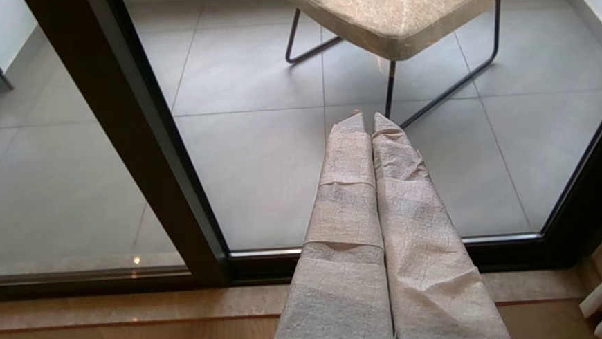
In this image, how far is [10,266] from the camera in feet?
4.452

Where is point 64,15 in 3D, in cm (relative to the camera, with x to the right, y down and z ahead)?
(-32.6, -21.3, 64.5)

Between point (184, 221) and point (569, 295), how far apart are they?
1002 mm

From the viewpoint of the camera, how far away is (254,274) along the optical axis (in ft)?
4.177

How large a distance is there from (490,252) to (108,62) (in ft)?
3.417

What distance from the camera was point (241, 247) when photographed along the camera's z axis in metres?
1.272

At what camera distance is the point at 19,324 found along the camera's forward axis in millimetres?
1262

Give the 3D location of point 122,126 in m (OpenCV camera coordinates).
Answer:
(-0.307, -0.073, 0.808)

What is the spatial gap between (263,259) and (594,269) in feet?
2.823

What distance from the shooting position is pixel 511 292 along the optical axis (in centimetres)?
117.8

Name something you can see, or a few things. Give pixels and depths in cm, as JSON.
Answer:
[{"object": "door sill", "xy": [95, 302], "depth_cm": 127.8}]

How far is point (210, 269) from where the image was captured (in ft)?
3.920

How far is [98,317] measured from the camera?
1.248 m

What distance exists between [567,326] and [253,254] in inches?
32.65

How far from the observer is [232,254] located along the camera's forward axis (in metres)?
1.249
